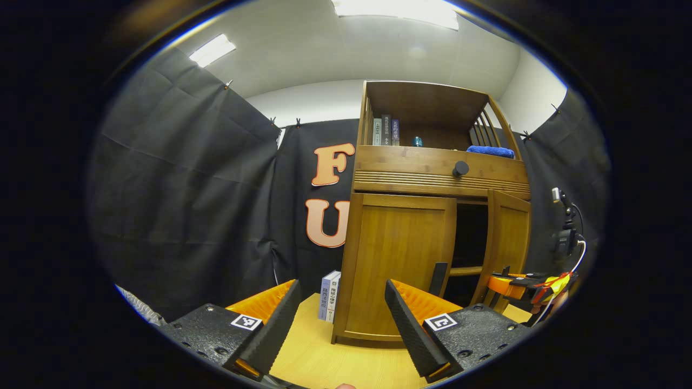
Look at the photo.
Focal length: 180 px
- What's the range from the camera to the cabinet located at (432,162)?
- around 38.9 centimetres
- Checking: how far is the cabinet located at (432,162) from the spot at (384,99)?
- around 50.3 centimetres
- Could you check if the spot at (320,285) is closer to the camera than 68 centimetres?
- no
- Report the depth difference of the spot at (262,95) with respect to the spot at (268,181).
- around 99.0 centimetres
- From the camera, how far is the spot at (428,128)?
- around 76.8 centimetres
